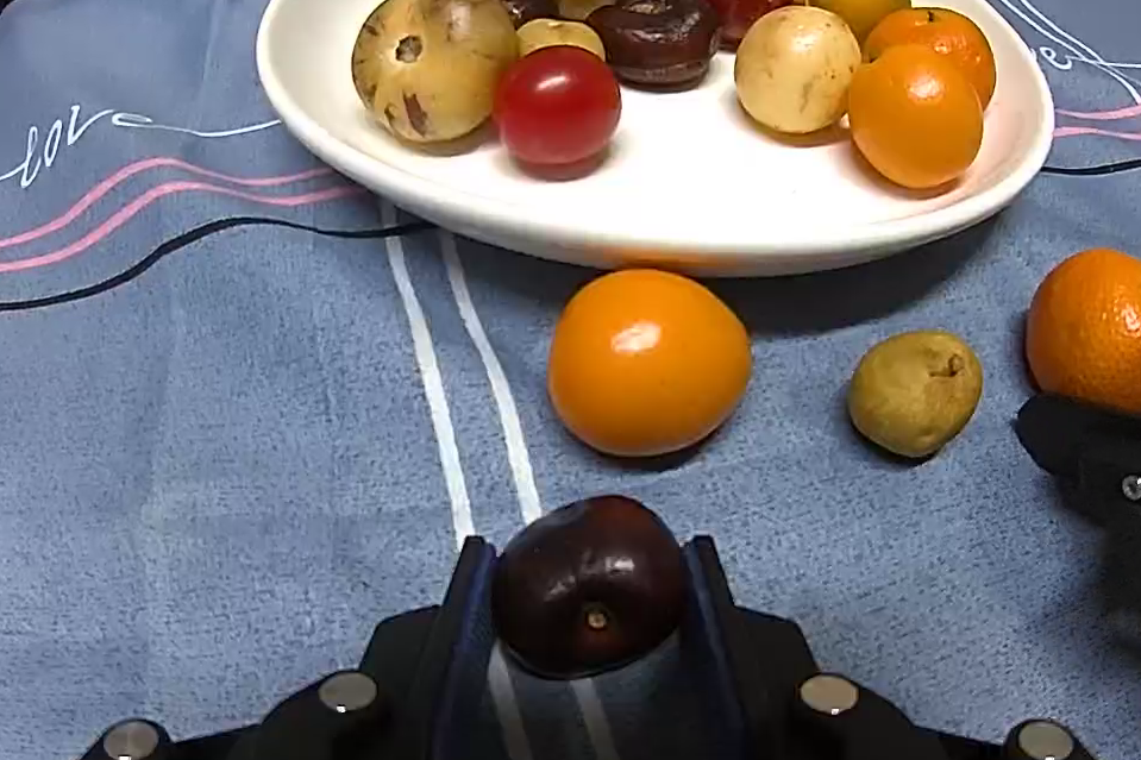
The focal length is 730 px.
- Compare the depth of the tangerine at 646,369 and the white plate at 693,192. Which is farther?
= white plate
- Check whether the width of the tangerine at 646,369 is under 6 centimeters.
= Yes.
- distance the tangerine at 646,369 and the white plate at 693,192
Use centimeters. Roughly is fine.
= 8
